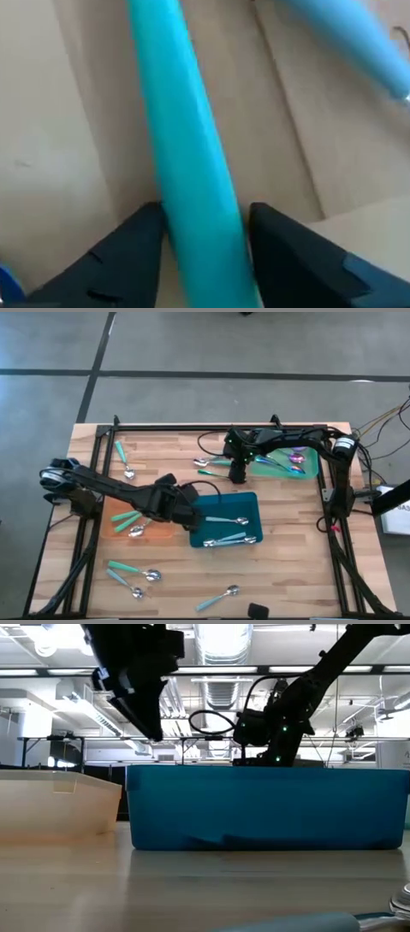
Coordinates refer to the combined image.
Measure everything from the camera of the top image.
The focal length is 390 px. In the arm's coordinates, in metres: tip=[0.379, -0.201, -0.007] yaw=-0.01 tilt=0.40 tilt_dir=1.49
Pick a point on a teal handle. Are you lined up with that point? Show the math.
Teal handle: pixel (202, 245)
Going straight down, the gripper lands at: (214, 227)
Error right in the picture: about -0.005 m
Error up in the picture: about -0.002 m
Picture right, in the arm's axes = (cos(yaw), sin(yaw)) = (cos(-0.01), sin(-0.01)) = (1.000, -0.010)
Picture up, in the arm's axes = (-sin(yaw), cos(yaw)) = (0.010, 1.000)
Move = error right * picture right + error up * picture up = -0.005 * (1.000, -0.010) + (-0.002) * (0.010, 1.000) = (-0.005, -0.002) m
Target = tip + move = (0.379, -0.201) + (-0.005, -0.002) = (0.374, -0.203) m
Distance to move = sqrt((-0.005)^2 + (-0.002)^2) = 0.005 m
Lined up (within 0.02 m)? 0.005 < 0.02, so yes
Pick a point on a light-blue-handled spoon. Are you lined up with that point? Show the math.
Light-blue-handled spoon: pixel (334, 16)
Going straight down, the gripper lands at: (214, 227)
Error right in the picture: about 0.028 m
Error up in the picture: about 0.054 m
Picture right, in the arm's axes = (cos(yaw), sin(yaw)) = (cos(-0.01), sin(-0.01)) = (1.000, -0.010)
Picture up, in the arm's axes = (-sin(yaw), cos(yaw)) = (0.010, 1.000)
Move = error right * picture right + error up * picture up = 0.028 * (1.000, -0.010) + 0.054 * (0.010, 1.000) = (0.029, 0.054) m
Target = tip + move = (0.379, -0.201) + (0.029, 0.054) = (0.408, -0.147) m
Distance to move = sqrt(0.029^2 + 0.054^2) = 0.061 m
Lined up (within 0.02 m)? 0.061 >= 0.02, so no
